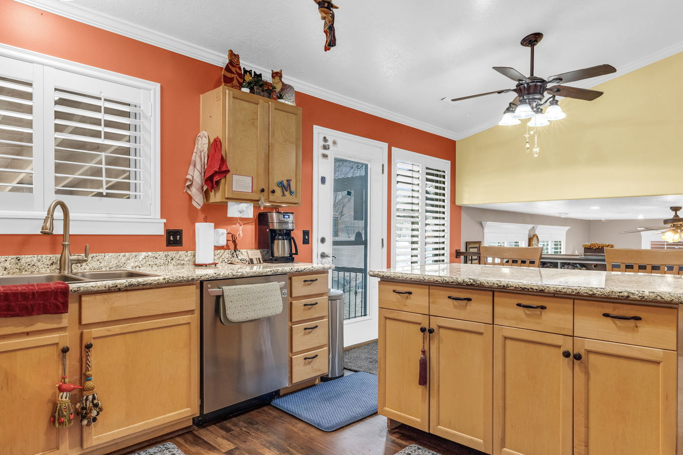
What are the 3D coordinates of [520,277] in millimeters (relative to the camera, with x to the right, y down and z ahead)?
(895, 251, 2167)

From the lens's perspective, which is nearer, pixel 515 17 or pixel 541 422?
pixel 541 422

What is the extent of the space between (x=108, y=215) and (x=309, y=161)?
5.79ft

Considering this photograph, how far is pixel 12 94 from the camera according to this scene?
2.63m

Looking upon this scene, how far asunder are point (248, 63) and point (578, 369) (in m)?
3.14

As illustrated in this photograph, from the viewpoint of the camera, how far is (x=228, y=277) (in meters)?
2.75

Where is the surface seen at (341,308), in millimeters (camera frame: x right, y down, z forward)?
(10, 647, 3523)

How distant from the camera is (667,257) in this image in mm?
2271

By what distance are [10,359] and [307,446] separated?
1463 millimetres

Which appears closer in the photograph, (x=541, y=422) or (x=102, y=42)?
(x=541, y=422)

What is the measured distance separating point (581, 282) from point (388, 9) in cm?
231

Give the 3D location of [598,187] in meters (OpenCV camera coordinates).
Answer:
(2.71, -0.42, 4.57)

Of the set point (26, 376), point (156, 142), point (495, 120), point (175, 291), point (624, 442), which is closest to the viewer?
point (624, 442)

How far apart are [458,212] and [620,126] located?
6.80ft

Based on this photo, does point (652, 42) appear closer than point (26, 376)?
No

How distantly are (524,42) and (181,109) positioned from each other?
2.84 meters

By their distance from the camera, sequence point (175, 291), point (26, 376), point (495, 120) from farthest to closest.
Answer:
point (495, 120) → point (175, 291) → point (26, 376)

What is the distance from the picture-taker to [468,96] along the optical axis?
151 inches

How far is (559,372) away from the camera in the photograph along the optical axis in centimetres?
186

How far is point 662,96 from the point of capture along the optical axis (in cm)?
421

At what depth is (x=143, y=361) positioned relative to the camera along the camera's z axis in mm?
2410

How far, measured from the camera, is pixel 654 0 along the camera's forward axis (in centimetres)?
342

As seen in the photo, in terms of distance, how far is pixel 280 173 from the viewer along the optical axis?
351 cm
